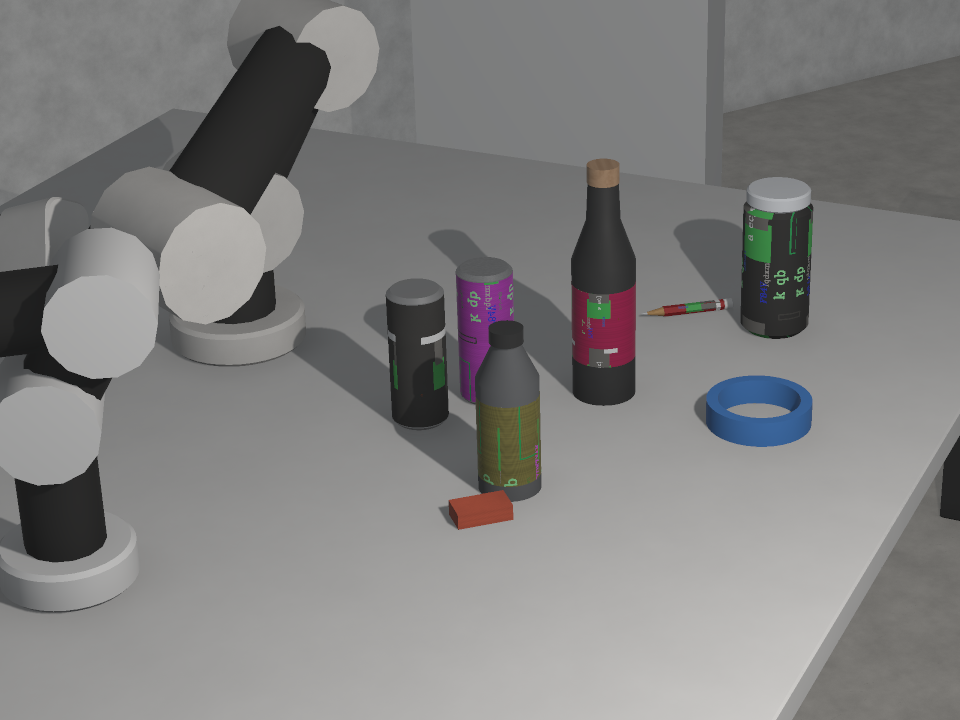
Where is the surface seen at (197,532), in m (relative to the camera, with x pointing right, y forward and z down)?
(-0.241, 1.823, 0.147)

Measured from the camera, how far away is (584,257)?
1.96 meters

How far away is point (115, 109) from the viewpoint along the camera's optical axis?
4.55m

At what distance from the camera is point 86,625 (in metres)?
1.70

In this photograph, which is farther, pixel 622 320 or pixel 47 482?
pixel 622 320

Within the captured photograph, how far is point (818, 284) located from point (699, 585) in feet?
2.01

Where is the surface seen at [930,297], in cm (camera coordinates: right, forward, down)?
(46.7, 221.2, -6.5)

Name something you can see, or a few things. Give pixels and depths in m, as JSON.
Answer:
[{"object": "pencil", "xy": [692, 308], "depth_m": 2.187}]

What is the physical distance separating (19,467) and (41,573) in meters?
0.10

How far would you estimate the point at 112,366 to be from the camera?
1633mm

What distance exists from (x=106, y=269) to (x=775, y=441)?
65.1 cm

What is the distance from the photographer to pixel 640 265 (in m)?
2.31

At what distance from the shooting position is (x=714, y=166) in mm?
3783

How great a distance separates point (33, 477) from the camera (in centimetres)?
166.7

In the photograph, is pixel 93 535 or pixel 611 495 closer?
pixel 93 535

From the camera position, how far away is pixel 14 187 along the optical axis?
4492mm

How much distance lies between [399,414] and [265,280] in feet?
0.78

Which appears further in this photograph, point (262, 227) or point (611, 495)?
point (262, 227)
